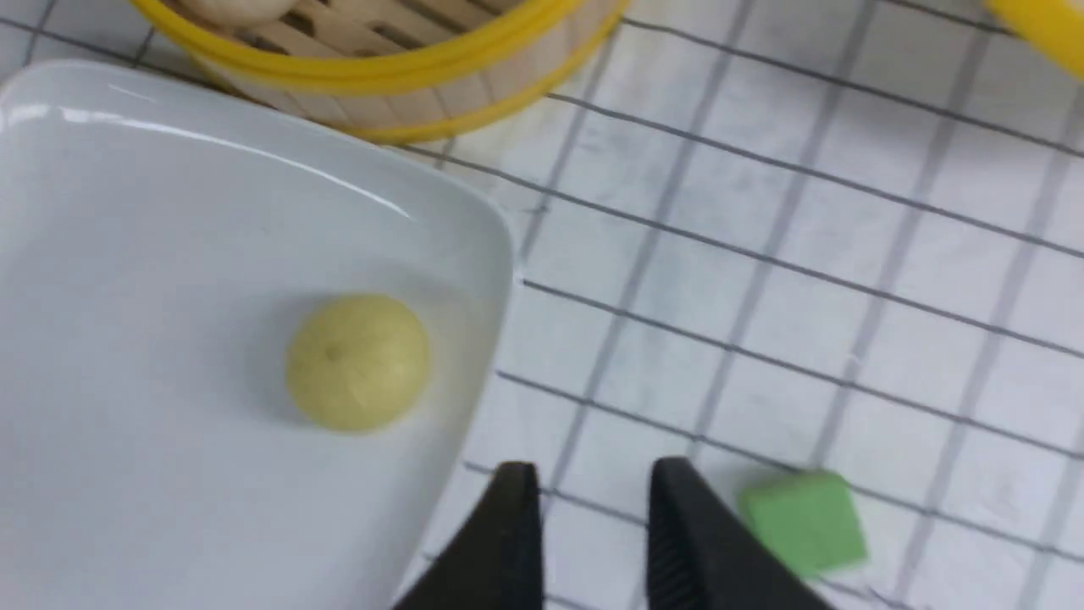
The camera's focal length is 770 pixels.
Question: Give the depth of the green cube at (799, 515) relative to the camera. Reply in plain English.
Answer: In camera coordinates, the green cube at (799, 515) has a depth of 27.5 centimetres.

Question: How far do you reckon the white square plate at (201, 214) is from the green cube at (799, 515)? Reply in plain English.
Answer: distance from the white square plate at (201, 214) to the green cube at (799, 515) is roughly 27.0 centimetres

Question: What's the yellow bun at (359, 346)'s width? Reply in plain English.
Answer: A gripper closing on the yellow bun at (359, 346) needs an opening of about 5.1 centimetres.

